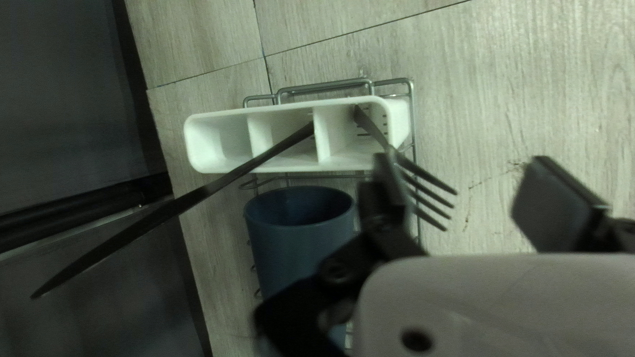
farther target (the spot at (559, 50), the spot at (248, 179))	the spot at (248, 179)
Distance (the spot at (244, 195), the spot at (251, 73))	12.6 cm
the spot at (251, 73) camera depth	34.5 cm
